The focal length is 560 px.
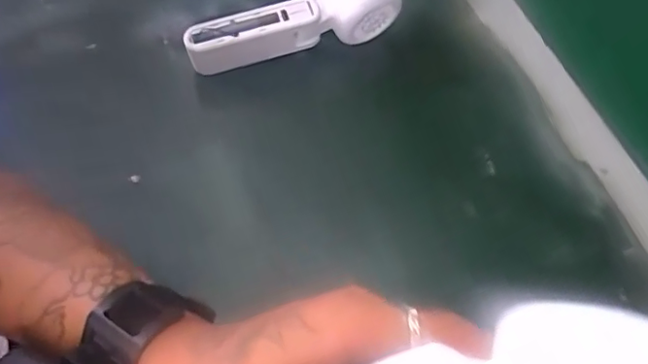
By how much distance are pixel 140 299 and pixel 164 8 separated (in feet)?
0.880

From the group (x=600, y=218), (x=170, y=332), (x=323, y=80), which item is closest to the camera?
(x=170, y=332)

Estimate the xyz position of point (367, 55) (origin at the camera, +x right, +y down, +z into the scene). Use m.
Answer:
(0.035, -0.102, 0.448)

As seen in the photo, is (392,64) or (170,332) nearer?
(170,332)

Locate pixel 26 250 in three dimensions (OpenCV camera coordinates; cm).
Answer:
(-15.5, 3.6, 29.0)

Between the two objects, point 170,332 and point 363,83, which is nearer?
point 170,332

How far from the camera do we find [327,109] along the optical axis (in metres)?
0.432

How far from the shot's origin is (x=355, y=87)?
44.1 cm

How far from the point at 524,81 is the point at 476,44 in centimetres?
4.8

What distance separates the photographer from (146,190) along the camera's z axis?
15.36 inches

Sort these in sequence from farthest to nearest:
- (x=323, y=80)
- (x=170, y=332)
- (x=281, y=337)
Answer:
1. (x=323, y=80)
2. (x=170, y=332)
3. (x=281, y=337)

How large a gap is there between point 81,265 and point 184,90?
0.557 feet

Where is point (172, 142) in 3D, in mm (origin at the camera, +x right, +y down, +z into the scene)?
(-109, -29, 399)

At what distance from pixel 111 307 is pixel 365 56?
277 millimetres

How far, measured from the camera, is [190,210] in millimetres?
396

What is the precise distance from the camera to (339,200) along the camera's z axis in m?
0.420

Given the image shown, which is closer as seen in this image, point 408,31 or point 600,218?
point 600,218

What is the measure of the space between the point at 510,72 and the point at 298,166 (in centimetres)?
18.3

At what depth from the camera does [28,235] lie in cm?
29.6

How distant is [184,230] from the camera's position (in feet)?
1.298

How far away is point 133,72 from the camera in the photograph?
0.421 metres

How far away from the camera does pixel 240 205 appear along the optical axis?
16.04 inches
